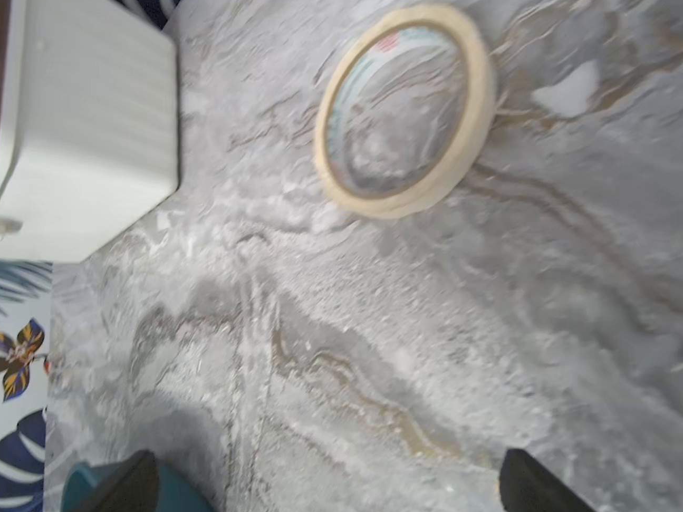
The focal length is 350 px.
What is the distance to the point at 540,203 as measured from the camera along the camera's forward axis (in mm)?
146

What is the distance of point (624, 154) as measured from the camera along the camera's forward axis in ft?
0.43

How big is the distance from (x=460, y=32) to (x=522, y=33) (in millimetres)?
26

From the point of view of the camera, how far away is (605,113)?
0.447 feet

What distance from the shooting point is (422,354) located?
0.17m

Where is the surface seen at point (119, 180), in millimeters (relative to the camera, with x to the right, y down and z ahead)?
(-197, -62, 313)

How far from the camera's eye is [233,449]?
0.829 feet

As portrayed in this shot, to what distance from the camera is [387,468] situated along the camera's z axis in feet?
0.57

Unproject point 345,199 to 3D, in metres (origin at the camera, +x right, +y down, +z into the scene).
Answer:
(0.002, -0.028, 0.192)

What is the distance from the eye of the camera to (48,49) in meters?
0.28

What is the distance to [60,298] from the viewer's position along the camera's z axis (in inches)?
23.75

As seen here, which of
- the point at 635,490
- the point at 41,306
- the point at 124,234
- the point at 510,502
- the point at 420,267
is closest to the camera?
the point at 510,502

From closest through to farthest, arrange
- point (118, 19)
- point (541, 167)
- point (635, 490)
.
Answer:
point (635, 490), point (541, 167), point (118, 19)

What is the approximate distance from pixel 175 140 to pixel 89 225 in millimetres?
146

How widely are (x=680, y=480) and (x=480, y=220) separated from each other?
0.10 m

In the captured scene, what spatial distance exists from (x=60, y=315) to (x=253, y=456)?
54.3 centimetres

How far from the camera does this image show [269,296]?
0.25 m

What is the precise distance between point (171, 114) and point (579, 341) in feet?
1.24

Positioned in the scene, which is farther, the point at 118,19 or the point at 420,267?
the point at 118,19

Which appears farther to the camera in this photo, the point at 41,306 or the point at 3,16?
the point at 41,306

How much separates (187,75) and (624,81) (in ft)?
1.22

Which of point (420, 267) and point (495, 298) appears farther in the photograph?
point (420, 267)

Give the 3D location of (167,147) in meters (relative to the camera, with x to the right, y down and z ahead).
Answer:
(-0.169, -0.097, 0.344)
